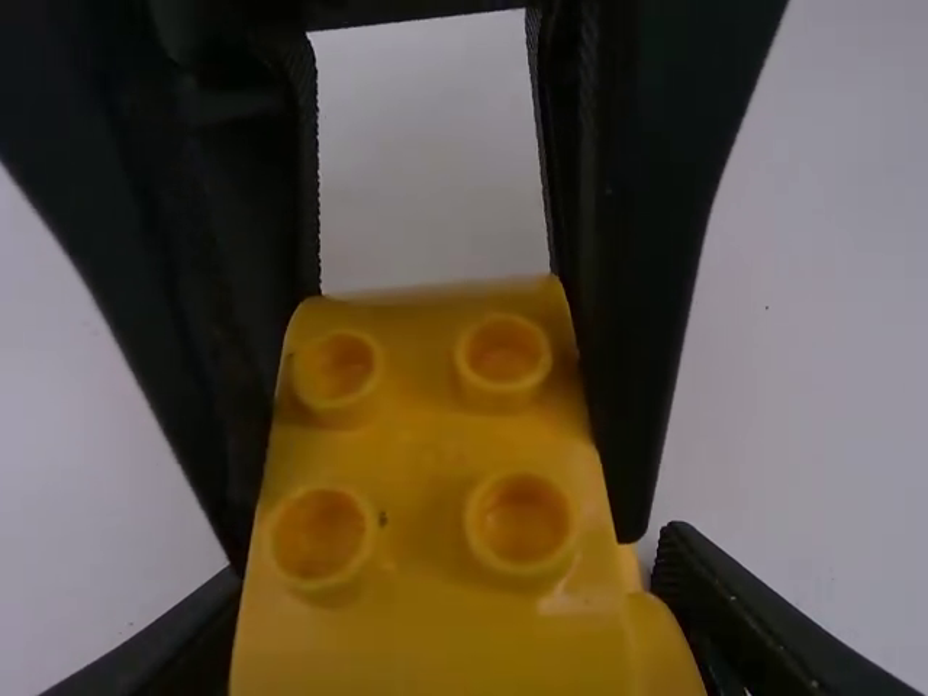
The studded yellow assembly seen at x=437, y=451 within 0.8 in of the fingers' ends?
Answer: No.
